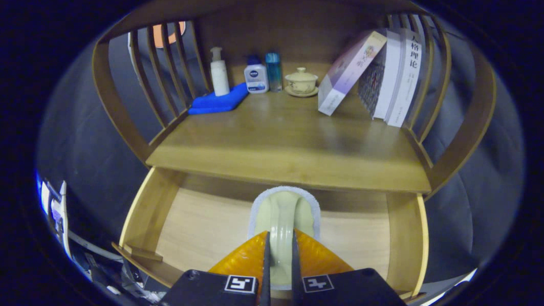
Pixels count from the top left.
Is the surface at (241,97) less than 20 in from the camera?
yes
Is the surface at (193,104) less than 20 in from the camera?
yes
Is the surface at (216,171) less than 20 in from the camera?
yes
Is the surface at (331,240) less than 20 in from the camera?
yes
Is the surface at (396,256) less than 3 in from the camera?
no
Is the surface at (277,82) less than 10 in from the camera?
no
